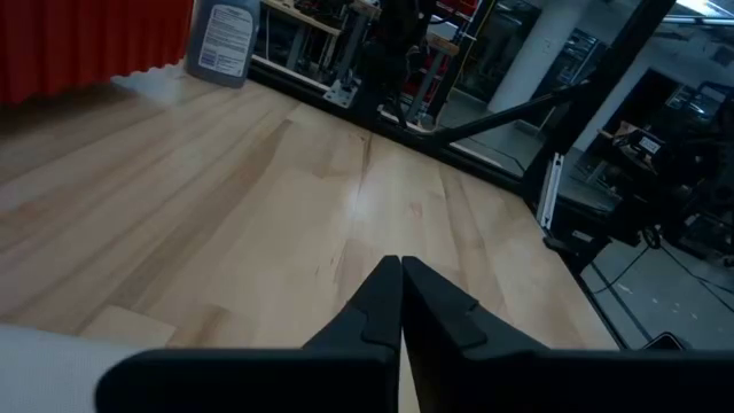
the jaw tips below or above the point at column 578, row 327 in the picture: above
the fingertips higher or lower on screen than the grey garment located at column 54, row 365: higher
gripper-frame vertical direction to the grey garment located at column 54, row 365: down
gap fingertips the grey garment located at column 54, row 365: 15 centimetres
